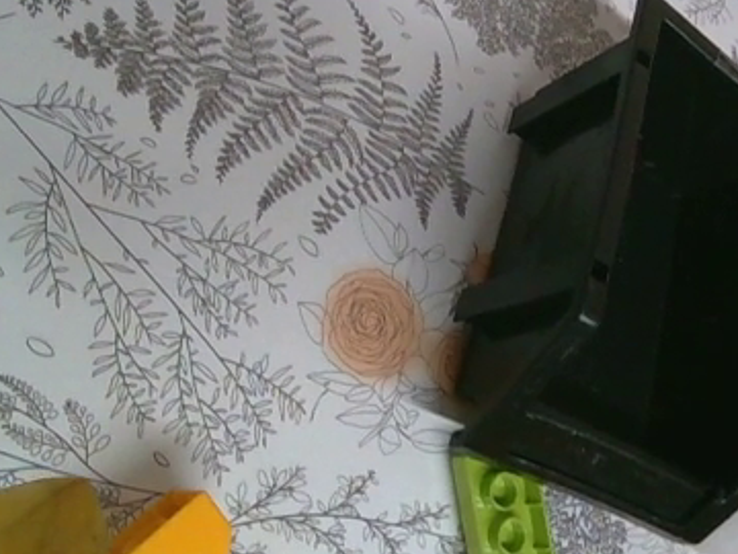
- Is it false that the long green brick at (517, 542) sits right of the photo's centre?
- No.
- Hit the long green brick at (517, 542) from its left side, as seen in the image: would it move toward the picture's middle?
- No.
